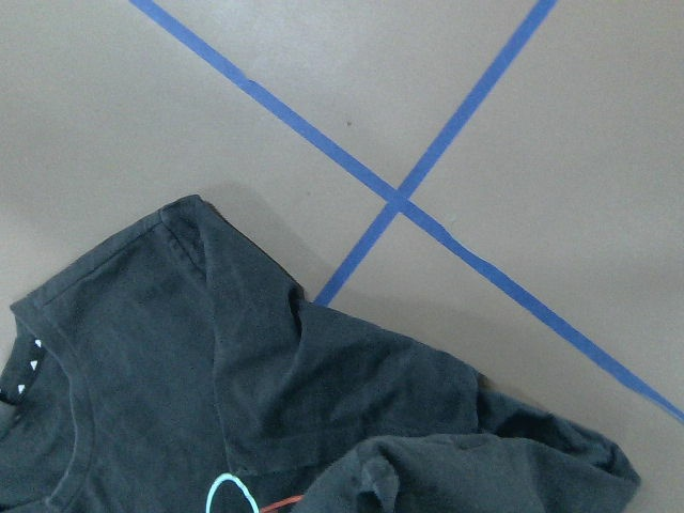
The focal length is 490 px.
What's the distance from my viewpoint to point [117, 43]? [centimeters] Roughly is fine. 35cm.
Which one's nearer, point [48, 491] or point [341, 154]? Point [341, 154].
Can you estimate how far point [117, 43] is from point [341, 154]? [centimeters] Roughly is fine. 18cm.
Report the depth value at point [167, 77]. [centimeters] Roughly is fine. 35cm.
